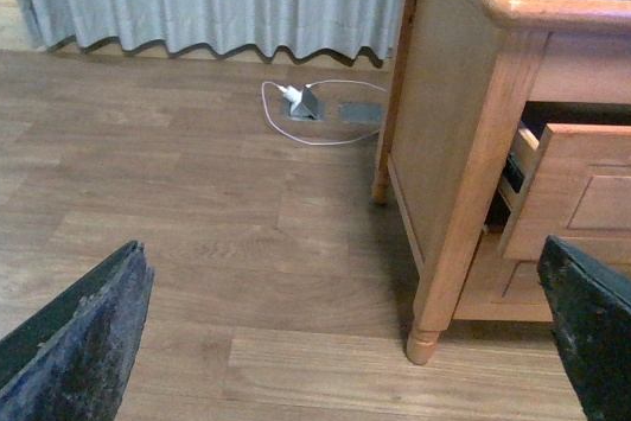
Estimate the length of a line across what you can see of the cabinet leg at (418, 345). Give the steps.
Actual size ≈ 3.7 cm
Edges: (407, 342), (434, 350)
Size in pixels = √((434 − 407)² + (350 − 342)²) = 28 px
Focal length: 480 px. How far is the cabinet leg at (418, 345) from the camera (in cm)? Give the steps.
Distance from the camera = focal length × actual size ÷ size in pixels = 480 × 3.7 ÷ 28 = 63.4 cm
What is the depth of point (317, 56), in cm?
165.2
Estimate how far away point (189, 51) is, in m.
1.646
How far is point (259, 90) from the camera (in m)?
1.411
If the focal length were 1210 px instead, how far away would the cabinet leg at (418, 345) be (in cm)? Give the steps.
Distance from the camera = focal length × actual size ÷ size in pixels = 1210 × 3.7 ÷ 28 = 159.9 cm
